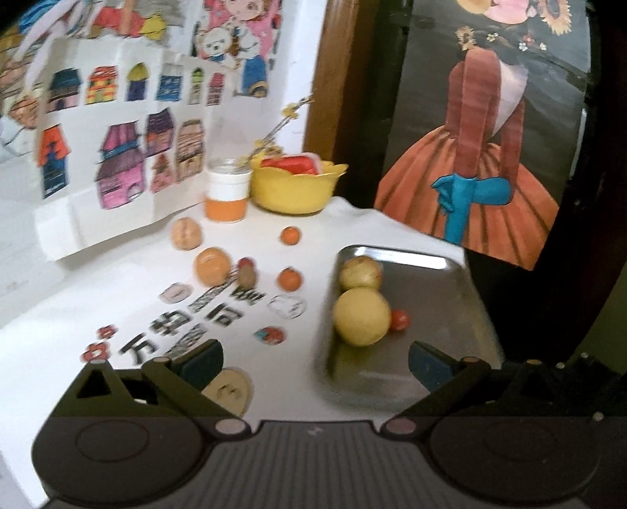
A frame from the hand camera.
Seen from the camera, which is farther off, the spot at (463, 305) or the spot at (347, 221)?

the spot at (347, 221)

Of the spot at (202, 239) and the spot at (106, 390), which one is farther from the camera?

the spot at (202, 239)

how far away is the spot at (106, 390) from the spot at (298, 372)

192mm

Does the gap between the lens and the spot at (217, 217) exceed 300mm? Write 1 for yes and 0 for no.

1

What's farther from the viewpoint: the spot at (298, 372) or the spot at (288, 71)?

the spot at (288, 71)

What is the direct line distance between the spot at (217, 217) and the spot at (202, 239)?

71mm

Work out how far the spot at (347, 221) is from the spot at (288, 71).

403mm

